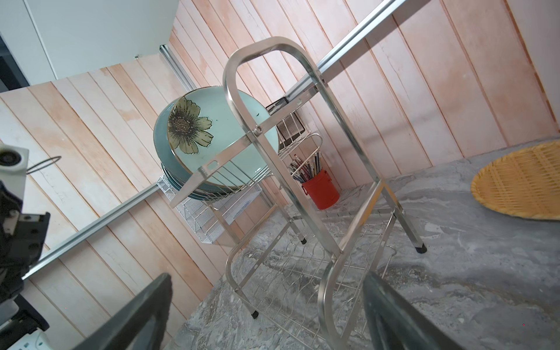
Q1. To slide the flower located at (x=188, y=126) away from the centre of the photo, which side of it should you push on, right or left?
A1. right

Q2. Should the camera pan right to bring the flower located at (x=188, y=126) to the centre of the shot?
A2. no

